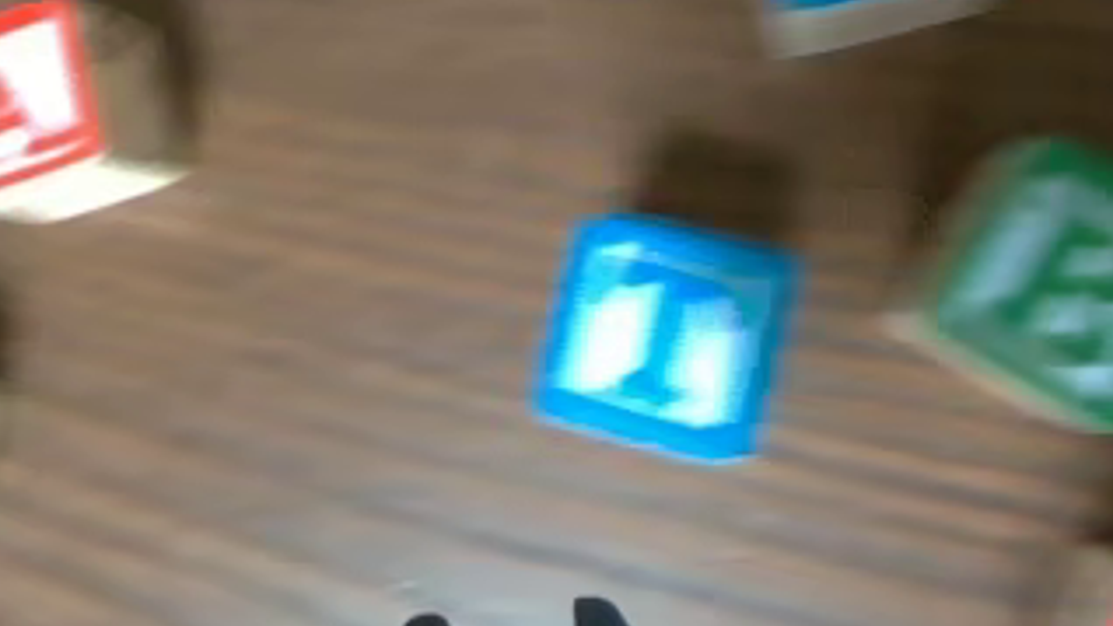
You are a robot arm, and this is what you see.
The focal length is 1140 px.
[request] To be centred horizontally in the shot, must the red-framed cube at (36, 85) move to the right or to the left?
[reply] right
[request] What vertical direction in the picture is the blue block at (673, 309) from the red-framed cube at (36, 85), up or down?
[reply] down
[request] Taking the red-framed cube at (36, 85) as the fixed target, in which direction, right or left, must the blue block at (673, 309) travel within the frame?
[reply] left
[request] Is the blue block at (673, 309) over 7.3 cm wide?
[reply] No.
